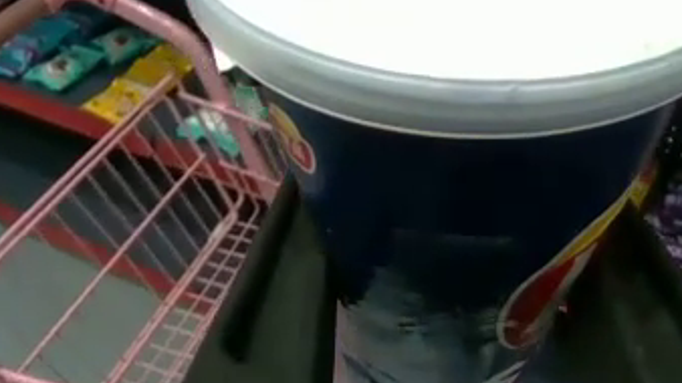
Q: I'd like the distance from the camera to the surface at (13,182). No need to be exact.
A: approx. 76 in
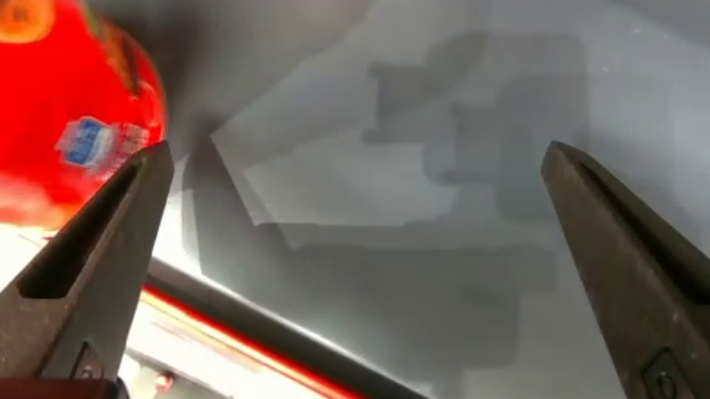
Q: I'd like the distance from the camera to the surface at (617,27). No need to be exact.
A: approx. 6 in
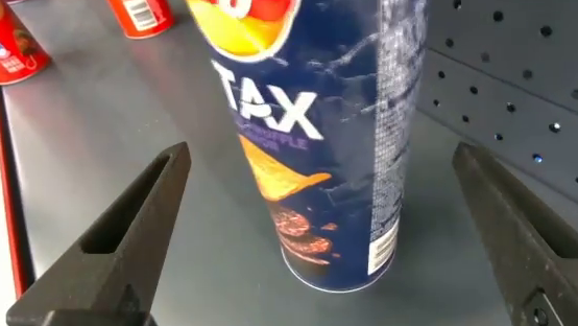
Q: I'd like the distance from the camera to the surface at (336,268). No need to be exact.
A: approx. 6 in
